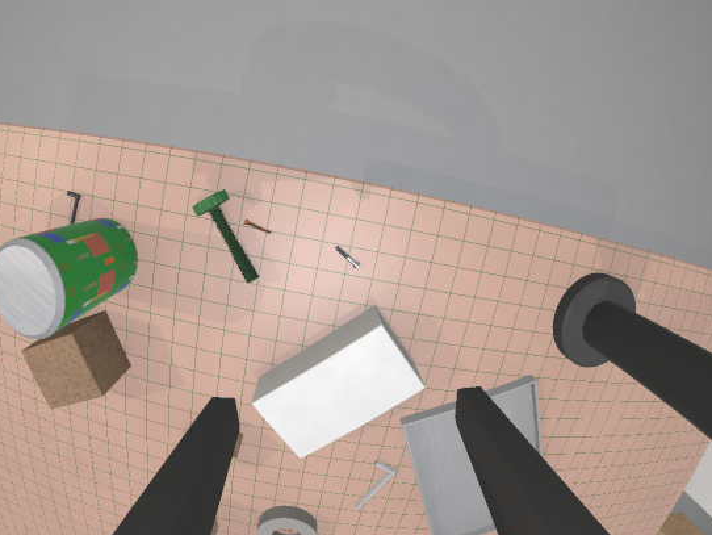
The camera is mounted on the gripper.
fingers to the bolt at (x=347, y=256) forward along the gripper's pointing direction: 22.9 centimeters
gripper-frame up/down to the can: 0.6 centimeters up
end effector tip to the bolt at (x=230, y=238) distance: 22.9 centimeters
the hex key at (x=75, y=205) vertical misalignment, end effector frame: 3.6 centimeters up
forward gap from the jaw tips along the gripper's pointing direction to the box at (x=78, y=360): 16.4 centimeters
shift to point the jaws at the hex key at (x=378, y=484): 3.6 centimeters to the right, 24.0 centimeters down
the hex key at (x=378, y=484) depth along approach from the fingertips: 22.2 centimeters
